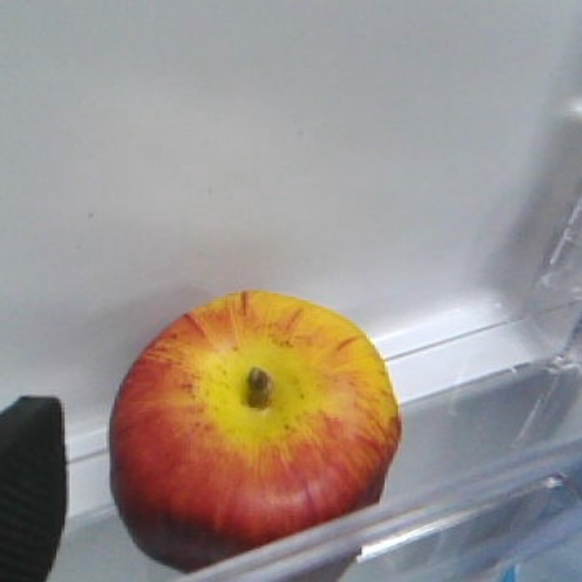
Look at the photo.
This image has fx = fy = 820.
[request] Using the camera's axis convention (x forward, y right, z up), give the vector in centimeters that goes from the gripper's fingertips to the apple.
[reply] [5.4, -1.8, -0.9]
